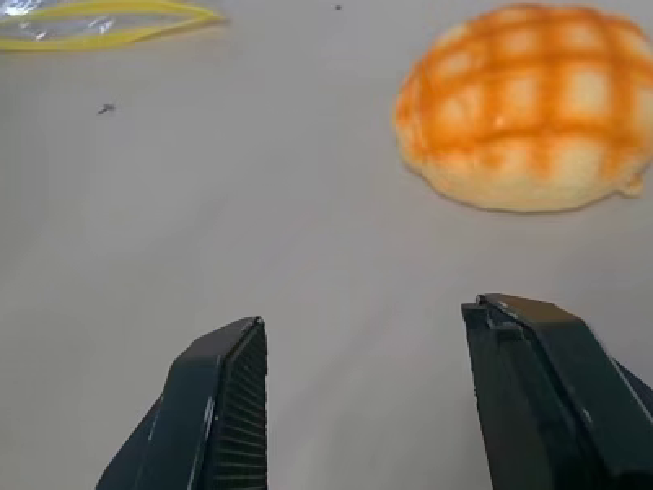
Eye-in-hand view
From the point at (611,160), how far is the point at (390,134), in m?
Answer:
About 0.078 m, straight-line.
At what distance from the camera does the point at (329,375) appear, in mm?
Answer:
Somewhere near 178 mm.
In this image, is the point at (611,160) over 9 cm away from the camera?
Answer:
Yep.
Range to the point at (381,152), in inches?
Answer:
Estimated at 9.3 in.
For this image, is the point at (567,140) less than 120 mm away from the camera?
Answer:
Nope.
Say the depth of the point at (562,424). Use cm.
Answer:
Its depth is about 6.5 cm.
